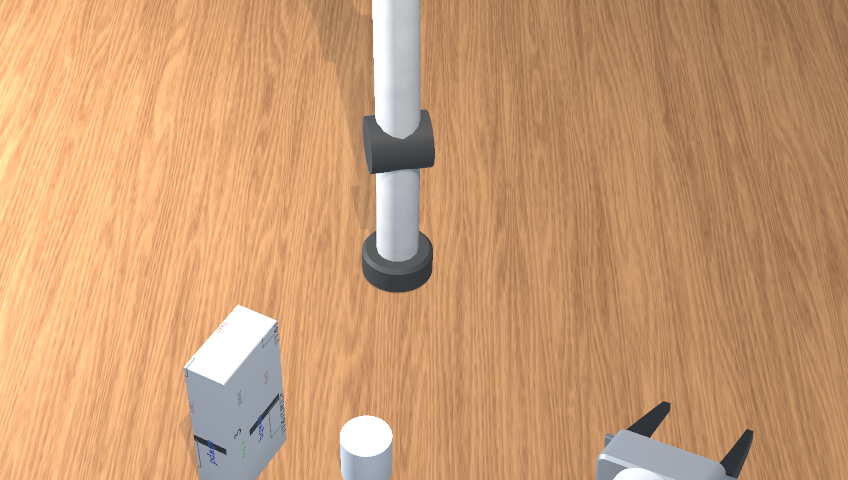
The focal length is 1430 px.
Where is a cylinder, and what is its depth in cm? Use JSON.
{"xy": [366, 449], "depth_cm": 133.1}
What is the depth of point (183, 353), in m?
1.483
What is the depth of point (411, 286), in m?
1.545
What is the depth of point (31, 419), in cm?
141.6
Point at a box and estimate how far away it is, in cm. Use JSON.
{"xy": [237, 397], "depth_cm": 126.3}
